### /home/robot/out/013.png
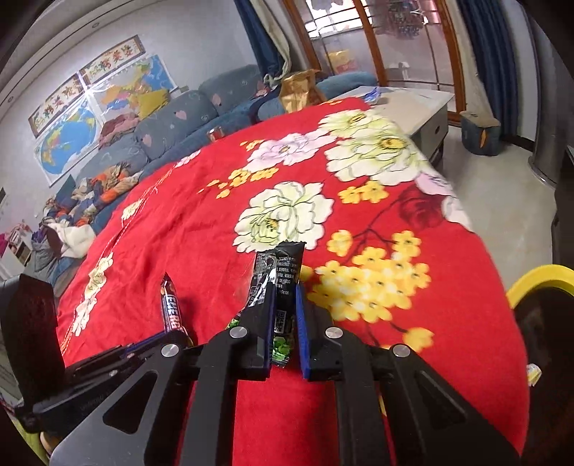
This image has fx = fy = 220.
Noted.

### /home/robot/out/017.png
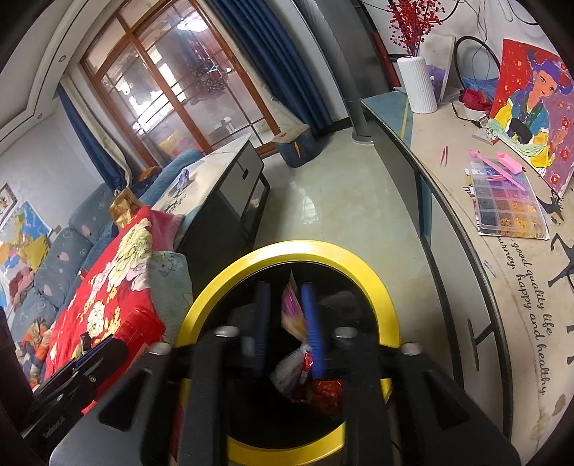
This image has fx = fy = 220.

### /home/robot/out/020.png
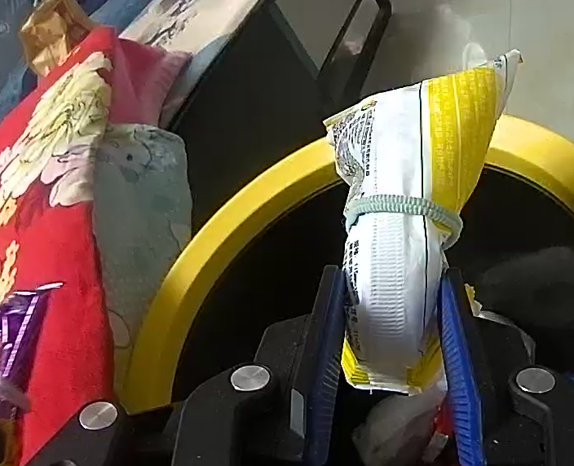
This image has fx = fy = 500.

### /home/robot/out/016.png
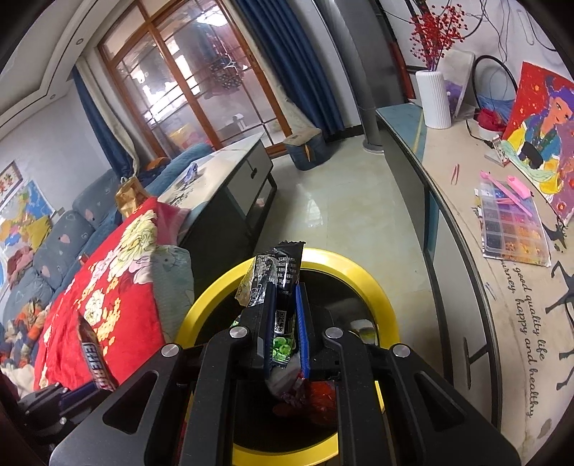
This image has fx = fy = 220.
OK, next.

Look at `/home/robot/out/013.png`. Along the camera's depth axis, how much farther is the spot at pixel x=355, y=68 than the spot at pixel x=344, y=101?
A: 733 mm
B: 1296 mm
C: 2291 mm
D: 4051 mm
B: 1296 mm
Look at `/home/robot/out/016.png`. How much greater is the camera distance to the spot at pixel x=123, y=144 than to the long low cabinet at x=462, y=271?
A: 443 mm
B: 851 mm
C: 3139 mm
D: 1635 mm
D: 1635 mm
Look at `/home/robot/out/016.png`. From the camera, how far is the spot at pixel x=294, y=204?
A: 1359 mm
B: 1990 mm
A: 1359 mm
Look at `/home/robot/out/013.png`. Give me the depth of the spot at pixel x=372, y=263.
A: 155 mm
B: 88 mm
A: 155 mm
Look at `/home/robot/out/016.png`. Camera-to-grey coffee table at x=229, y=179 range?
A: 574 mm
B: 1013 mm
B: 1013 mm
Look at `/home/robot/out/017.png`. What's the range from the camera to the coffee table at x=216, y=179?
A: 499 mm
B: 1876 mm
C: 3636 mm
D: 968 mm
D: 968 mm
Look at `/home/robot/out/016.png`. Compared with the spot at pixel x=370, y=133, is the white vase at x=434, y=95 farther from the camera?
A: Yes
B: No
B: No
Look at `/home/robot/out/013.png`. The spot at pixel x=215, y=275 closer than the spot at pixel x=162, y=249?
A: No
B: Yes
B: Yes
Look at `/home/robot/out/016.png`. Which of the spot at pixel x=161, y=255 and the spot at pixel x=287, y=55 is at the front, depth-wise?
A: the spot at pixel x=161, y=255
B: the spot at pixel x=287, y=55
A: the spot at pixel x=161, y=255
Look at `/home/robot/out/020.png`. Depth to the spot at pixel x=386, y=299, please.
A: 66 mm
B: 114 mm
B: 114 mm
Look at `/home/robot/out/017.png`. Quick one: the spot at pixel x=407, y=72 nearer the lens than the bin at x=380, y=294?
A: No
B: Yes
A: No
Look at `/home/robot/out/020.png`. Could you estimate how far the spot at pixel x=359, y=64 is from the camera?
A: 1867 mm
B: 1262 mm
B: 1262 mm
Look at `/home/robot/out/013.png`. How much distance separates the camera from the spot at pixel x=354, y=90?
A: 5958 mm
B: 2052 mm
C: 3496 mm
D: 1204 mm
D: 1204 mm
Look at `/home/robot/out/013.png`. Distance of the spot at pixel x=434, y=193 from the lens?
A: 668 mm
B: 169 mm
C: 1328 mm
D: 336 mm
B: 169 mm
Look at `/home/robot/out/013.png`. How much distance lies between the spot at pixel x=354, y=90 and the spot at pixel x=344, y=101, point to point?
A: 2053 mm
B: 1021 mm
B: 1021 mm
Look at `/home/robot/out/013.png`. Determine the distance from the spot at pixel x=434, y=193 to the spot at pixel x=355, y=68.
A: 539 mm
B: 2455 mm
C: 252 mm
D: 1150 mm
B: 2455 mm
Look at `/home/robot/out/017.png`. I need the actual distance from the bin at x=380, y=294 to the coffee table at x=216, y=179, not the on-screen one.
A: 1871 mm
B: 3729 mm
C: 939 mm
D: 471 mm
C: 939 mm
